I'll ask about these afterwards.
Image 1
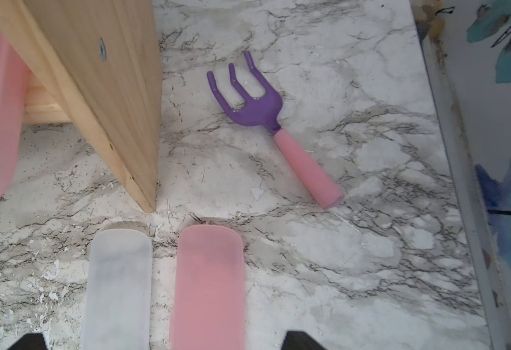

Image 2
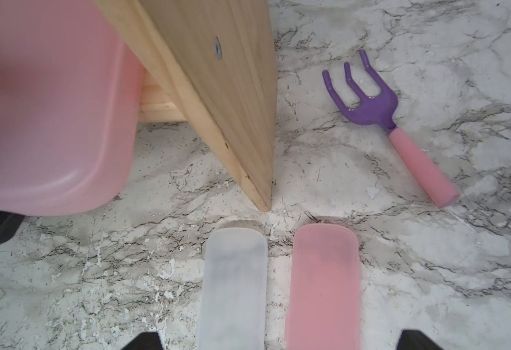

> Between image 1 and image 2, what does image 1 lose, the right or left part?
left
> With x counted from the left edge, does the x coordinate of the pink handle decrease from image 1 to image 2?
no
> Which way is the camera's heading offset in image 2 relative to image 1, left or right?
left
